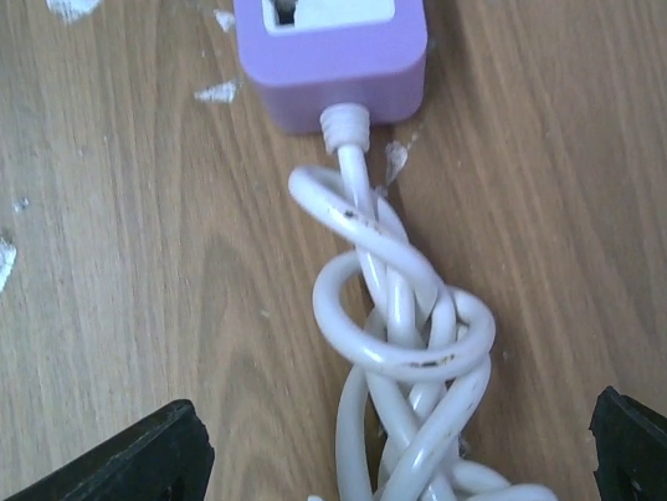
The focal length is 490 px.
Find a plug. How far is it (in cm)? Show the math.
Position in the image: (332, 31)
Edges: (239, 45), (426, 45)
Apparent span = 426 − 239 = 187 px
Physical span ≈ 4.8 cm
Depth = focal length × physical span / apparent span = 490 × 4.8 / 187 = 12.6 cm
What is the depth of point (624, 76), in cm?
17.2
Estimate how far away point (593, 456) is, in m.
0.154
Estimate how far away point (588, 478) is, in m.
0.153
